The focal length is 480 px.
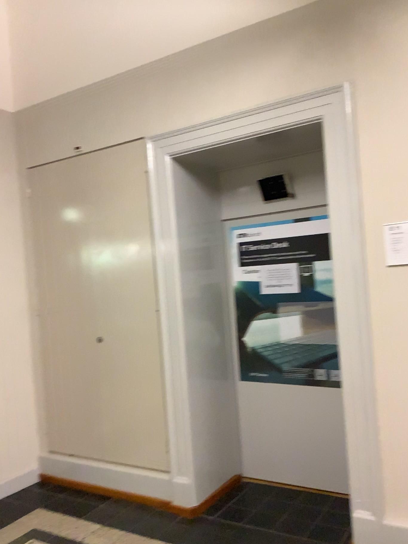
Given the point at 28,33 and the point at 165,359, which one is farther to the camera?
the point at 28,33

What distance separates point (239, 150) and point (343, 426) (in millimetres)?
1973

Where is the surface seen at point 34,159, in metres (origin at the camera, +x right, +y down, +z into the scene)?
(-1.37, -0.92, 3.88)

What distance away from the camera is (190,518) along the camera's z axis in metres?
3.03

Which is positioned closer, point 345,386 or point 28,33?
point 345,386

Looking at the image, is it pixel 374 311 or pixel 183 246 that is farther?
pixel 183 246

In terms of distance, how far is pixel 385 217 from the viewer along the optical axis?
2441 millimetres

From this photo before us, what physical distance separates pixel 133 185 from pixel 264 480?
2.35 m

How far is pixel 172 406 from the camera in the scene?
3.20m

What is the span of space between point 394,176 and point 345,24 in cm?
88

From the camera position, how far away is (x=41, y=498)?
3.49 m

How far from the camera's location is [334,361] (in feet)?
10.8

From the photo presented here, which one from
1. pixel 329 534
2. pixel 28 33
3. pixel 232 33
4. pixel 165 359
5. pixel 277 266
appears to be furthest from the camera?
pixel 28 33

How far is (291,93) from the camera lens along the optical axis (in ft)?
8.87

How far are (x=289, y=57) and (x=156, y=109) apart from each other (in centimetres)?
96

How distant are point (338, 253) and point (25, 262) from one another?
255cm

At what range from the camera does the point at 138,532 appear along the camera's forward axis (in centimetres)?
290

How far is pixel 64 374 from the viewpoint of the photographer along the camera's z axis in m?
3.81

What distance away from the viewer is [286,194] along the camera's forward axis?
3.41m

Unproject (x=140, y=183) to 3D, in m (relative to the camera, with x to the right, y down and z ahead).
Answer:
(-0.44, -0.61, 3.32)

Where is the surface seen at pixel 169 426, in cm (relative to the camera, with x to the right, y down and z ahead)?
(-23, 105, 324)

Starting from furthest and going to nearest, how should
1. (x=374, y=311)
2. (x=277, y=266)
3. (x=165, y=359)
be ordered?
(x=277, y=266)
(x=165, y=359)
(x=374, y=311)

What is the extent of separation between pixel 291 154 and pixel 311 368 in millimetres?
1496
